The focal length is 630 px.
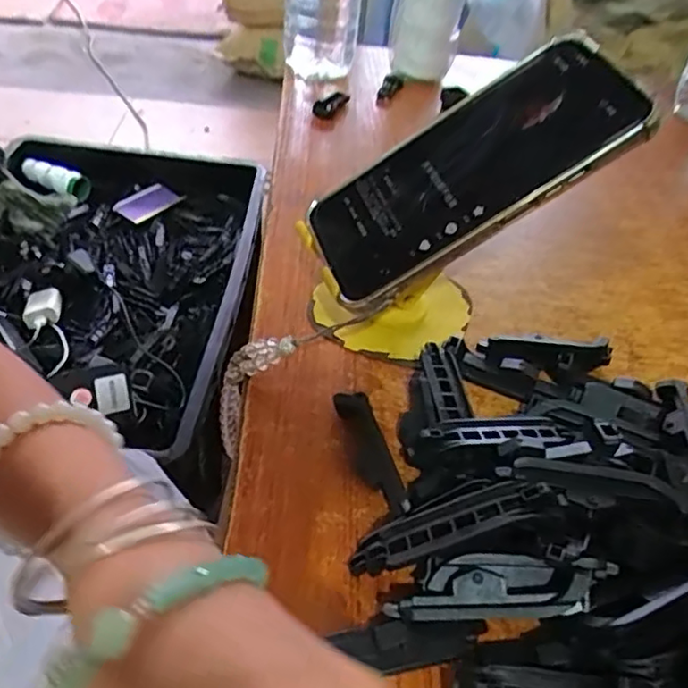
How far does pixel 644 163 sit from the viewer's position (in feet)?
1.88

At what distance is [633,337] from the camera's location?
38.8cm

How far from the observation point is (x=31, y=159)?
1021mm

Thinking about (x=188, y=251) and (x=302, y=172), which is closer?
(x=302, y=172)

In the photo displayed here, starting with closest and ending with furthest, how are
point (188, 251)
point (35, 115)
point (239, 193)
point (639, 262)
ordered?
point (639, 262)
point (188, 251)
point (239, 193)
point (35, 115)

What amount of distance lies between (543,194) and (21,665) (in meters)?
0.38

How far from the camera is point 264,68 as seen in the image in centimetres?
199.7

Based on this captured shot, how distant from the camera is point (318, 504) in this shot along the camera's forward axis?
282mm

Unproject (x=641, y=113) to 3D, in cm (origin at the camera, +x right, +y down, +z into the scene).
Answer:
(13.2, -10.2, 27.9)

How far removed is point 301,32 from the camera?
589 mm

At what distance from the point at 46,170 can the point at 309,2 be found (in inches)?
24.83

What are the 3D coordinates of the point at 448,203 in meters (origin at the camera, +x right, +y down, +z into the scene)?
(0.052, -0.069, 0.311)

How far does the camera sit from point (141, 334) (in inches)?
32.07

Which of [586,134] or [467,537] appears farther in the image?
[586,134]

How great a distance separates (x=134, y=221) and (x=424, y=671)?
2.953 feet

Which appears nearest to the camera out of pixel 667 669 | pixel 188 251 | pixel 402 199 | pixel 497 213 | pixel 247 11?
pixel 667 669

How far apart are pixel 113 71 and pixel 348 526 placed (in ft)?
6.99

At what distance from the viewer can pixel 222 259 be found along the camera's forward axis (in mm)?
941

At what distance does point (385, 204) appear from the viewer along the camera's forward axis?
329 millimetres

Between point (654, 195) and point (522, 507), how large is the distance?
0.40 meters

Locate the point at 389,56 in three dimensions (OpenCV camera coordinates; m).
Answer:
(0.046, -0.291, 0.641)

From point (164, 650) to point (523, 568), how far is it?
149 millimetres

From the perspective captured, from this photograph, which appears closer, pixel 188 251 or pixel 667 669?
pixel 667 669
